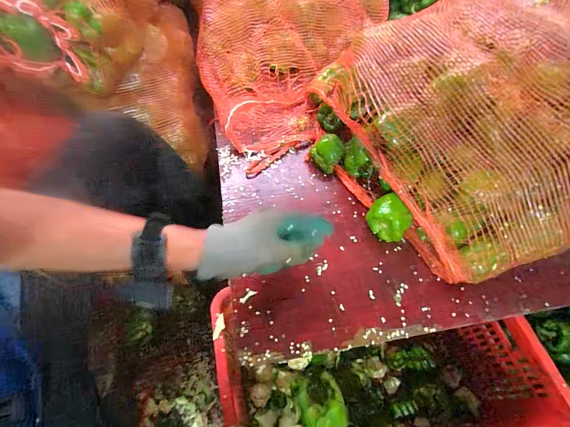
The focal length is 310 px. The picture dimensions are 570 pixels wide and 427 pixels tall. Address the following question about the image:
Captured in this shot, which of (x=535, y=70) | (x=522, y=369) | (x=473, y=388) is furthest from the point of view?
(x=473, y=388)

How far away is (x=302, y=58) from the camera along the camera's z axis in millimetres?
674

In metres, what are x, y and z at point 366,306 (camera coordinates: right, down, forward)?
(0.122, 0.139, 0.465)

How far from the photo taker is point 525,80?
44.0 centimetres

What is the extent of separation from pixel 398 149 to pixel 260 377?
1.715 feet

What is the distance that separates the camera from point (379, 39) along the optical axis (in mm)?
554

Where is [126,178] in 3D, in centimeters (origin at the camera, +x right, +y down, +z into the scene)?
(-32.9, -7.2, 64.7)

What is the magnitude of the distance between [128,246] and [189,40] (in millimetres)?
559

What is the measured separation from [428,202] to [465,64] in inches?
8.28

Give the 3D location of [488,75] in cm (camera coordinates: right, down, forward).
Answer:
(29.2, -19.8, 44.7)

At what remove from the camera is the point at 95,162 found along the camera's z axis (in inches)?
24.32

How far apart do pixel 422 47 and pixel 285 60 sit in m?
0.274

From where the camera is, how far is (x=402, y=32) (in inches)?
21.17

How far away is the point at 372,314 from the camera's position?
0.459 metres

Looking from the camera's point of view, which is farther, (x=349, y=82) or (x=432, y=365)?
(x=432, y=365)

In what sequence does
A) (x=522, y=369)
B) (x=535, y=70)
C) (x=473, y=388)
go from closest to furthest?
(x=535, y=70), (x=522, y=369), (x=473, y=388)

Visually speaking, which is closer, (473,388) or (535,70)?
(535,70)

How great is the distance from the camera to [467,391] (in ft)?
2.205

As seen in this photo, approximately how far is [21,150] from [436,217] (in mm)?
731

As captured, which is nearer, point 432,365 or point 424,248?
point 424,248

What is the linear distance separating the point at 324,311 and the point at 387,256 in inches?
5.61

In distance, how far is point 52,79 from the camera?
1.695 ft

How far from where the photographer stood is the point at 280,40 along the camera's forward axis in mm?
653
